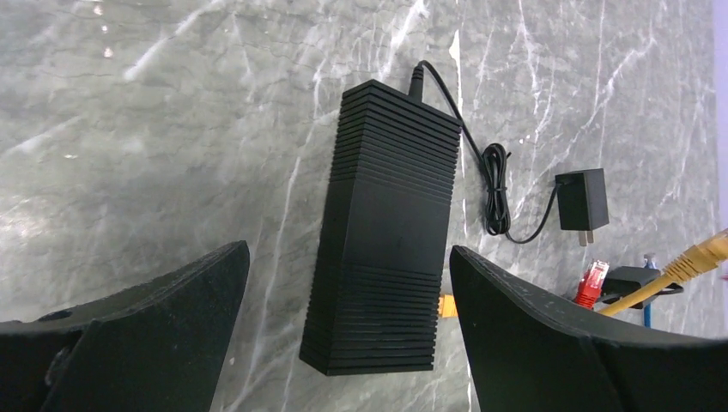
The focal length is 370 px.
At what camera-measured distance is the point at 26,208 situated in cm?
12.8

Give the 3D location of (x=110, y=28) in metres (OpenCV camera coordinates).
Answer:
(-0.099, -0.070, 0.143)

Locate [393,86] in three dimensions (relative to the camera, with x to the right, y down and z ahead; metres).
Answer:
(0.018, -0.073, 0.221)

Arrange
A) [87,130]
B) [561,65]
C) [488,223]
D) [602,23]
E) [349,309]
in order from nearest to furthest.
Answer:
[87,130], [349,309], [488,223], [561,65], [602,23]

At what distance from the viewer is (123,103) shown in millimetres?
145

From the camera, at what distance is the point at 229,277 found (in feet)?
0.425

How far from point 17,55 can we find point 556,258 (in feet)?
1.164

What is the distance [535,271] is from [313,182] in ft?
0.676

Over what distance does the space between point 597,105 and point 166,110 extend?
0.385 meters

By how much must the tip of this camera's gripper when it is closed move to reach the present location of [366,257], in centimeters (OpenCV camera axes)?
(0.8, 0.6, 2.6)

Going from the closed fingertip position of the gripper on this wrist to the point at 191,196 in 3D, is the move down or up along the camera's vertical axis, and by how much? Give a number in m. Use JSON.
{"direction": "up", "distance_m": 0.022}

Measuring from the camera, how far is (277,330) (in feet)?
0.583

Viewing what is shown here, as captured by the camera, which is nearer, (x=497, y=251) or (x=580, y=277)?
(x=497, y=251)

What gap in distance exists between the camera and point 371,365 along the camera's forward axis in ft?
0.578

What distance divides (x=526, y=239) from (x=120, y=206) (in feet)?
0.885

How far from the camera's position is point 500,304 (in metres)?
0.094

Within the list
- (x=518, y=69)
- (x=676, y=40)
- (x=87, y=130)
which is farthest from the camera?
(x=676, y=40)

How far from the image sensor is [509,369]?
88mm

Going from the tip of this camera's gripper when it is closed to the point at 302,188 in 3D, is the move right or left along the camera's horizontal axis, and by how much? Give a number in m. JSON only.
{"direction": "left", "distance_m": 0.024}

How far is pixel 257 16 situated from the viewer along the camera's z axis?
176 mm

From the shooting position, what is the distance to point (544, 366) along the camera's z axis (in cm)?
7.2

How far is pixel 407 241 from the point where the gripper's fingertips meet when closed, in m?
0.050

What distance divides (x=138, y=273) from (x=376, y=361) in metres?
0.111

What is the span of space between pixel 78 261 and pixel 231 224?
0.187 ft

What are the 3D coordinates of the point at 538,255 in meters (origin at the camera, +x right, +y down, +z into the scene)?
(0.143, 0.038, 0.301)

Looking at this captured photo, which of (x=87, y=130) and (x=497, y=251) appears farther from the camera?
(x=497, y=251)
